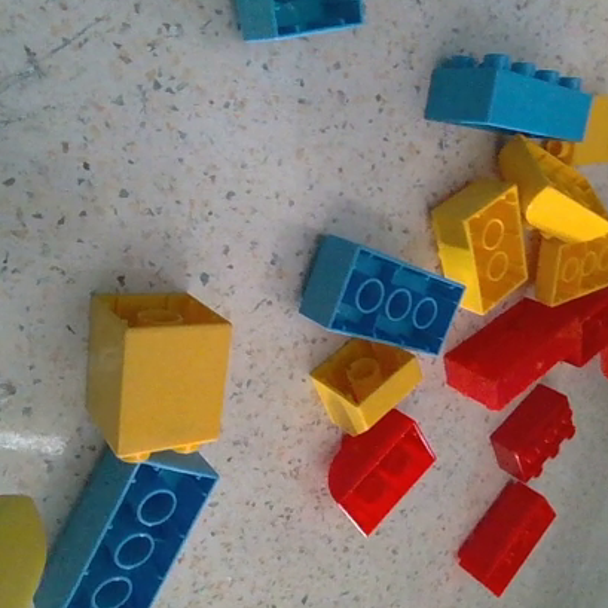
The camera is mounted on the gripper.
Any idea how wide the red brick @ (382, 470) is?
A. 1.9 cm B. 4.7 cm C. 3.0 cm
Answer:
B
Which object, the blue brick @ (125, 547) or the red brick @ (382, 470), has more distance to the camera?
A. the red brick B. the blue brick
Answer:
A
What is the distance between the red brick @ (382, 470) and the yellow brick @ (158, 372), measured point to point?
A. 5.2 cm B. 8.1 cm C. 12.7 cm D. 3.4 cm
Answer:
C
